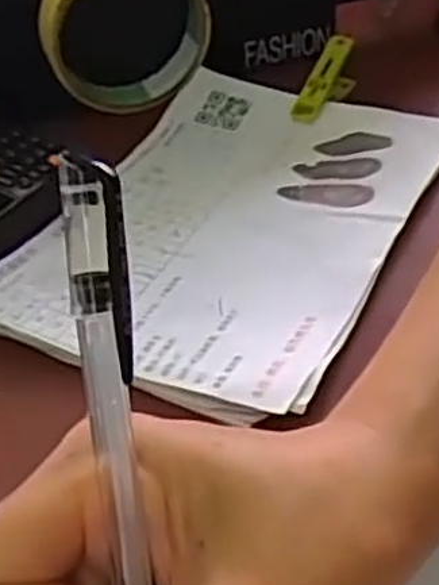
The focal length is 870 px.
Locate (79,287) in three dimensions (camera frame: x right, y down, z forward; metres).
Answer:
(-0.029, -0.001, 0.184)

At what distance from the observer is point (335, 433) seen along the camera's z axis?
0.238 m

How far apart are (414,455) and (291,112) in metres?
0.272

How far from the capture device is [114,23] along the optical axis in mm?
461

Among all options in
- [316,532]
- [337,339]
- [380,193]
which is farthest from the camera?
[380,193]

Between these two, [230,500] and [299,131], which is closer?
[230,500]

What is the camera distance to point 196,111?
0.470 m

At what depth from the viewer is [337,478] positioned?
0.214 metres

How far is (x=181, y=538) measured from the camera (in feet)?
0.652

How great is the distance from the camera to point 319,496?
207 millimetres

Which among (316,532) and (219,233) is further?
(219,233)

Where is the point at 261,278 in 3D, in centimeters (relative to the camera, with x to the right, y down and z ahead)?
(1.8, -0.5, 36.7)

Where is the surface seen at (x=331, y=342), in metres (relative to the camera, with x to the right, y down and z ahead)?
(0.043, 0.019, 0.331)

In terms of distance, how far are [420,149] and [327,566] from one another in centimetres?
27.7

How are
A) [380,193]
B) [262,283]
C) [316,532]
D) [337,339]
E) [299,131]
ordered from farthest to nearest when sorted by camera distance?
[299,131] → [380,193] → [262,283] → [337,339] → [316,532]

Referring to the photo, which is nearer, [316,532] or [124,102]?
[316,532]

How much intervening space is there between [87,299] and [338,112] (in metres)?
0.301

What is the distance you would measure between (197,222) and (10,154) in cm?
9.7

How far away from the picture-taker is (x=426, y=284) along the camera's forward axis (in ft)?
0.943

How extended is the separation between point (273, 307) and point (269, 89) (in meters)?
0.169

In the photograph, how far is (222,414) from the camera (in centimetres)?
31.5

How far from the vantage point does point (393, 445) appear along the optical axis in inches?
8.97

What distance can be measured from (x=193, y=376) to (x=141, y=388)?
0.88 inches
